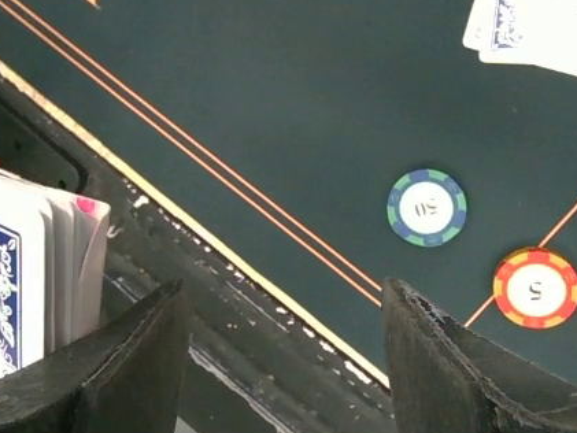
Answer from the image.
If the picture were mirrored horizontally, on which side of the orange chip seen at 536,289 would the teal chip seen at 426,207 show up, right or left? -> right
To approach the orange chip seen at 536,289 from the side away from the teal chip seen at 426,207, do I come in from the left or right, in the camera view? -> right
